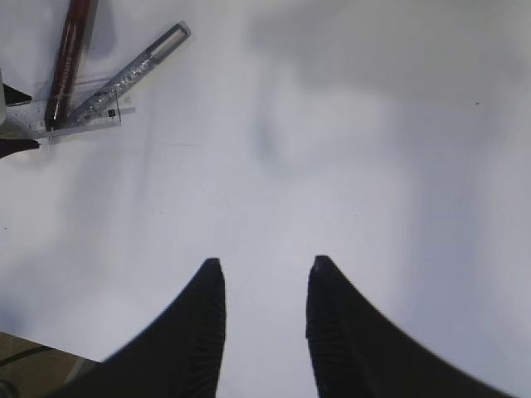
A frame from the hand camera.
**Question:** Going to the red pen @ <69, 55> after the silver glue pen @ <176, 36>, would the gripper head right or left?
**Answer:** Left

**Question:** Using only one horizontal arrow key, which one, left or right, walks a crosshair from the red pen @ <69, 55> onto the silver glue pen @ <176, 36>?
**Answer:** Right

